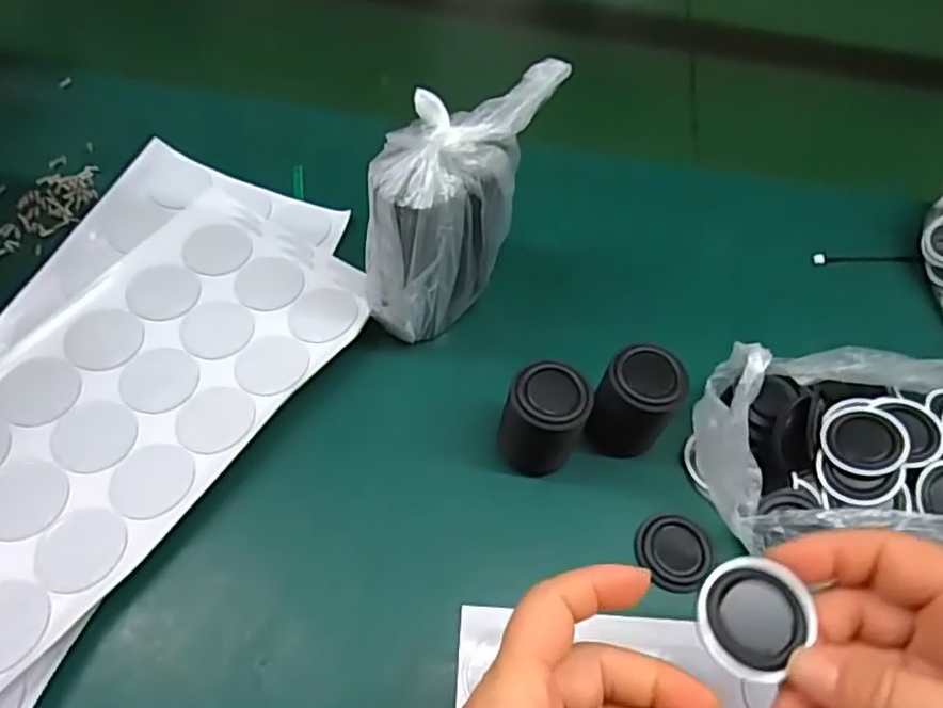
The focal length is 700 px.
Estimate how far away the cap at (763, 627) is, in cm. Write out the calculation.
Opposite edges: (756, 557), (756, 682)
Real span ~ 4.3 cm
Span in the image = 682 - 557 = 125 px
Depth = focal length * real span / span in the image = 700 * 4.3 / 125 = 24.1 cm
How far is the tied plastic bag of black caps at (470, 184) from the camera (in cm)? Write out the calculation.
Opposite edges: (534, 63), (425, 340)
Real span ~ 15.7 cm
Span in the image = sqrt((534 - 425)**2 + (340 - 63)**2) = 298 px
Depth = focal length * real span / span in the image = 700 * 15.7 / 298 = 36.9 cm
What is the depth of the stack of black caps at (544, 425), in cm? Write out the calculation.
Opposite edges: (544, 360), (544, 475)
Real span ~ 5.9 cm
Span in the image = 475 - 360 = 115 px
Depth = focal length * real span / span in the image = 700 * 5.9 / 115 = 35.9 cm
